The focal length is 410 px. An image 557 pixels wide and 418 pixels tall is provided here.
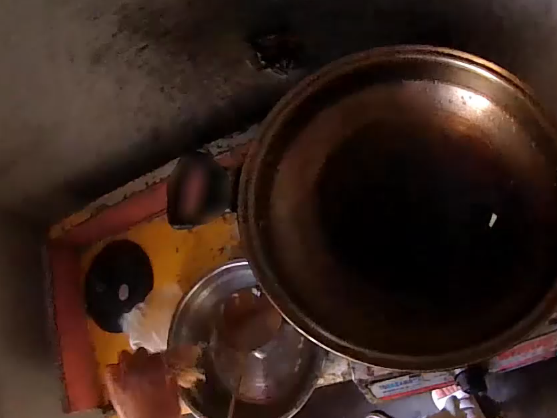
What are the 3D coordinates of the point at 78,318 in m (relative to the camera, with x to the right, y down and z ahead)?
(-0.398, 0.197, 0.718)

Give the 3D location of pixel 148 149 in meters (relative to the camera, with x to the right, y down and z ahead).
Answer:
(-0.256, -0.124, 0.783)

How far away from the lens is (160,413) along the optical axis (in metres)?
0.411

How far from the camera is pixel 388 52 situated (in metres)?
0.449

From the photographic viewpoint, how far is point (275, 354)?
2.170 feet

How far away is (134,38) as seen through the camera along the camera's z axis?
507 millimetres

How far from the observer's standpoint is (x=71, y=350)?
26.67 inches

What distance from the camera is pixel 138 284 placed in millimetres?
731

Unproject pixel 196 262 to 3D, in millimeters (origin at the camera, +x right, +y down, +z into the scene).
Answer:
(-147, 93, 728)

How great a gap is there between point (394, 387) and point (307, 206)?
0.848 feet

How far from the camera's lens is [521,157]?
1.393 ft

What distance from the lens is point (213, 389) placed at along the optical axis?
2.038 feet

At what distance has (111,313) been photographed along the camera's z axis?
742 mm
